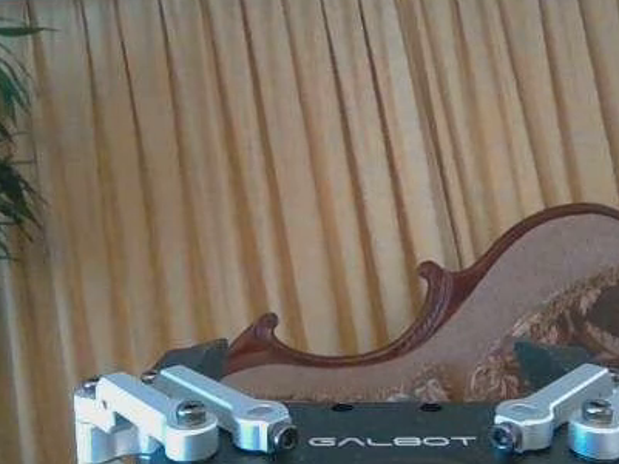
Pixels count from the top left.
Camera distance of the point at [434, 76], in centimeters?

256.7 centimeters.

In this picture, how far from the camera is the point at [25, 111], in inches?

99.3 inches.

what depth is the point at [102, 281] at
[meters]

2.501 meters.

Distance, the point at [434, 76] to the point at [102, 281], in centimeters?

162.2 centimeters.

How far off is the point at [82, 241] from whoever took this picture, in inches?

98.7 inches.

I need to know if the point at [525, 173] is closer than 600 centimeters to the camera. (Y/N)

Y.

